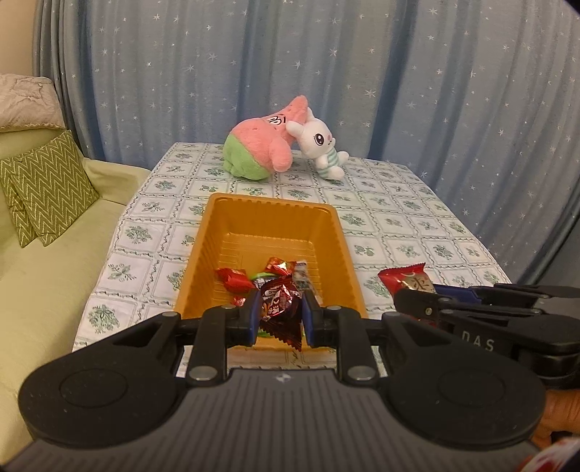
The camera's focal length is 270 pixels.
In this image, which is closer: the orange plastic tray at [218, 225] or the dark red candy wrapper at [279, 303]?
Answer:
The dark red candy wrapper.
In this image, which is closer: the white rabbit plush at [321, 145] or the point at [221, 276]?
Answer:
The point at [221, 276].
In this image, which is closer: the point at [178, 109] or the point at [132, 141]?
Answer:
The point at [178, 109].
